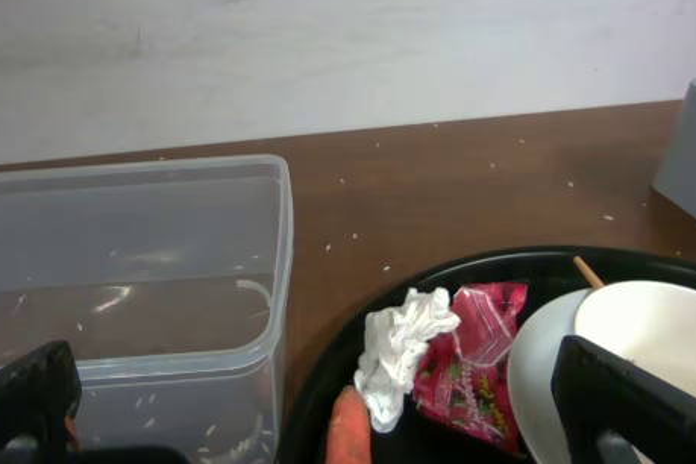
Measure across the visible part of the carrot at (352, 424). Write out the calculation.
Real span ~ 2.0 cm
Edges: (329, 424), (369, 424)
Span in the image = 369 - 329 = 40 px
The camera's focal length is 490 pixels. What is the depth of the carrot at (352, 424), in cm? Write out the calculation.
Distance from the camera = focal length * real span / span in the image = 490 * 2.0 / 40 = 24.5 cm
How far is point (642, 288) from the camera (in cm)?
21.2
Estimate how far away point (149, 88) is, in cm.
58.6
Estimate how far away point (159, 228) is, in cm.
36.3
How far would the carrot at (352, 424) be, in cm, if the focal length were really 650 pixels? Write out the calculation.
Distance from the camera = focal length * real span / span in the image = 650 * 2.0 / 40 = 32.5 cm
